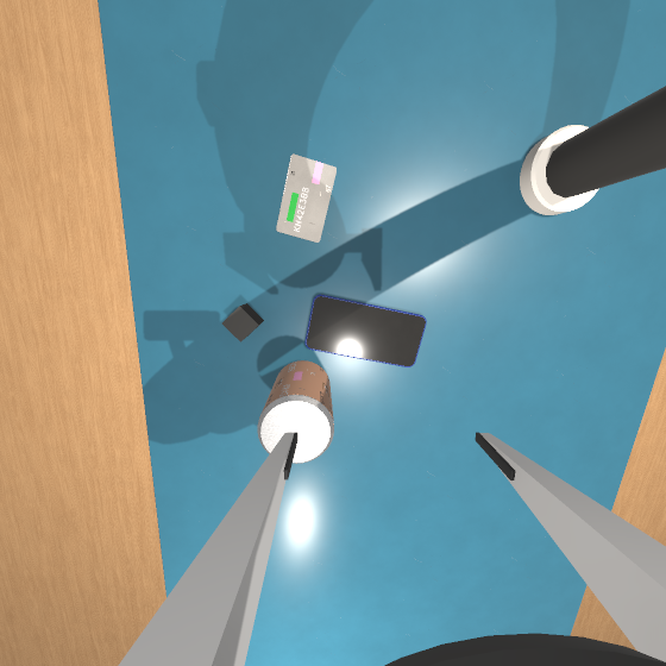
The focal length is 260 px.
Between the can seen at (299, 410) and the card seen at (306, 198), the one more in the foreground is the can.
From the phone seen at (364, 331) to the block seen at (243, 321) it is 14.9 cm.
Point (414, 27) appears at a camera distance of 27.2 cm.
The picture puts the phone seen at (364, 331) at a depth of 33.1 cm.
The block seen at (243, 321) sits 29.9 cm from the camera.
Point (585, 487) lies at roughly 41.3 cm from the camera.
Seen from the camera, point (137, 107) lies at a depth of 27.5 cm.
